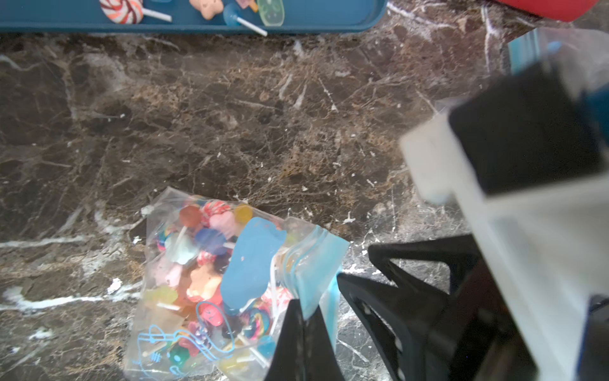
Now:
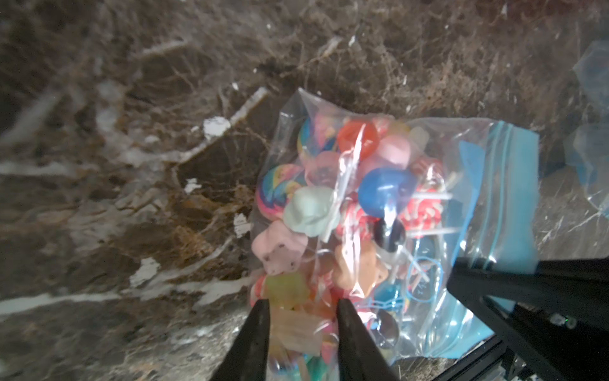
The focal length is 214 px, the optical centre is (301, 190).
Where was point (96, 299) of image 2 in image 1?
[93, 299]
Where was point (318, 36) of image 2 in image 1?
[197, 157]
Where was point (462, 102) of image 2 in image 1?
[316, 166]
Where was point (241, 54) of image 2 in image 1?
[157, 176]
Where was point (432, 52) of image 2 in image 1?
[278, 145]
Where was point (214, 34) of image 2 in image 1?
[143, 171]
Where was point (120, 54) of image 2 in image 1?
[104, 188]
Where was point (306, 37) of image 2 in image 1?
[191, 160]
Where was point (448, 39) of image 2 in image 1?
[290, 135]
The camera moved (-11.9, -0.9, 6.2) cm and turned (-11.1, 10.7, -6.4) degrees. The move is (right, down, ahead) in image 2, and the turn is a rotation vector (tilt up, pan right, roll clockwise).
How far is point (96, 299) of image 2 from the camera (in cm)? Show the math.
In image 1: (93, 299)
Lens distortion: small, but non-square pixels can throw off triangulation
Estimated depth: about 7.8 cm
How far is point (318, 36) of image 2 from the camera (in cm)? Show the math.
In image 1: (197, 157)
Lens distortion: small, but non-square pixels can throw off triangulation
Estimated depth: about 8.8 cm
